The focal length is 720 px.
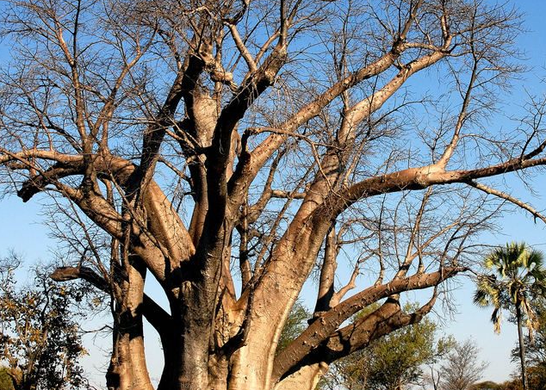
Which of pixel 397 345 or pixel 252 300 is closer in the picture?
pixel 252 300

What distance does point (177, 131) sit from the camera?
43.9 ft

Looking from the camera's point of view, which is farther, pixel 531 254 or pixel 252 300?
pixel 531 254

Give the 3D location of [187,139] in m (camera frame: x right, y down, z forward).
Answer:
(-1.45, -0.93, 12.10)

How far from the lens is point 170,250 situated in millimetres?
13824

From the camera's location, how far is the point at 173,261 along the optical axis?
13.8m

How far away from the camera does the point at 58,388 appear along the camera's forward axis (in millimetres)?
18325

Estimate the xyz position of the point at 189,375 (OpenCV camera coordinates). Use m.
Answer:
(-1.50, 3.27, 13.10)

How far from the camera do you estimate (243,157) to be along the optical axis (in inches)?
450

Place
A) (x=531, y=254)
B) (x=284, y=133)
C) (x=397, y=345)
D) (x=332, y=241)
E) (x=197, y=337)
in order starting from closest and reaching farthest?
(x=284, y=133), (x=197, y=337), (x=332, y=241), (x=531, y=254), (x=397, y=345)

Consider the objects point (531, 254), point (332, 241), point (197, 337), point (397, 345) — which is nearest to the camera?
point (197, 337)

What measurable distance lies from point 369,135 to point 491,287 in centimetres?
1253

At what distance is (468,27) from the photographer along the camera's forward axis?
45.8 feet

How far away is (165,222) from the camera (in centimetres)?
1392

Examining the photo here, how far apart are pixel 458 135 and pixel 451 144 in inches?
10.7

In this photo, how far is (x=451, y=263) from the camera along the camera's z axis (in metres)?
13.5

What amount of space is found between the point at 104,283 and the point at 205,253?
274 centimetres

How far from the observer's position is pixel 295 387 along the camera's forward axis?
14881 millimetres

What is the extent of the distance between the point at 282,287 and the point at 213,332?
1.66 metres

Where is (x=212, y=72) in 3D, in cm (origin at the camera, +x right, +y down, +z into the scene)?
(-96, -194, 1134)

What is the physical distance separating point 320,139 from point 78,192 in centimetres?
458

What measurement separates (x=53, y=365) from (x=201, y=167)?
776cm

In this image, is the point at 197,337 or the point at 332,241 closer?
the point at 197,337
